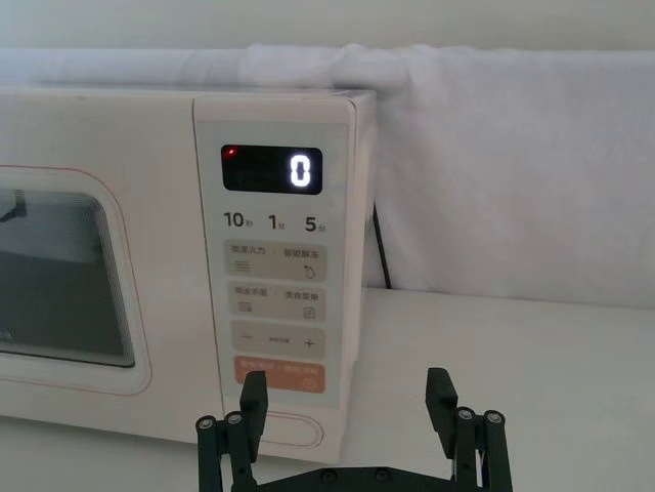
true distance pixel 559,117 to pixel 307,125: 358 millimeters
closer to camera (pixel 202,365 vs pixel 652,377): pixel 202,365
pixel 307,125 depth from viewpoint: 195 millimeters
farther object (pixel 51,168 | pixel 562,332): pixel 562,332
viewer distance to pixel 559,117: 429 millimeters
